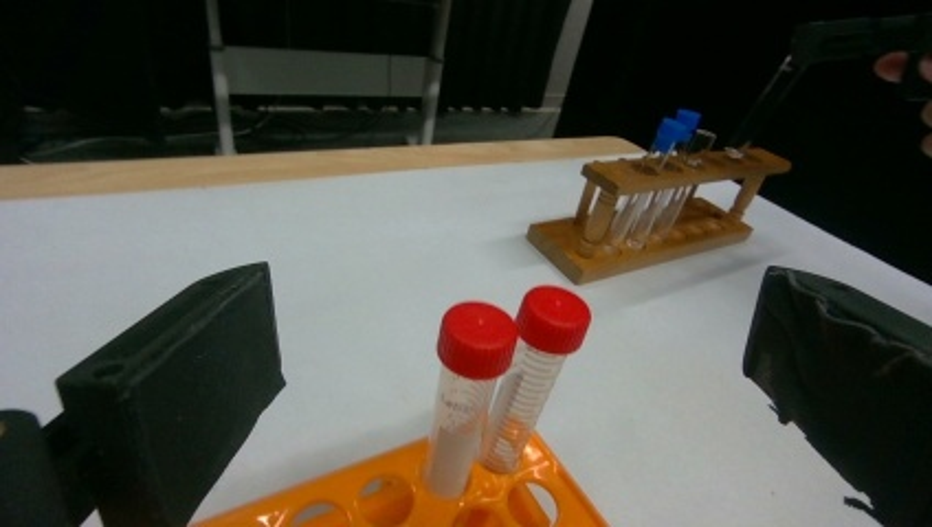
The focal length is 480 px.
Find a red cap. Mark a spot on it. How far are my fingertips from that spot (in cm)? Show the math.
Where the fingertips would meet: at (509, 292), depth ≈ 11.2 cm
Red cap: at (478, 341), depth ≈ 12.0 cm
Forward = object depth − fingertip depth = 12.0 − 11.2 = 0.8 cm
Right of the fingertips ≈ -0.7 cm
Down from the fingertips ≈ 1.3 cm
Total distance = √(forward² + right² + down²) = √(0.8² + (-0.7)² + 1.3²) = 1.7 cm
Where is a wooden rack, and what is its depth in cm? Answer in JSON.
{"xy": [570, 240], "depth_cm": 38.4}
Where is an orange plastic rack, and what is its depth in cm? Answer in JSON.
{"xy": [370, 495], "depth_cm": 16.0}
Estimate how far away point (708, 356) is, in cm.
32.3
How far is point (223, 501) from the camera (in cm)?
19.0
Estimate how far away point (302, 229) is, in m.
0.354
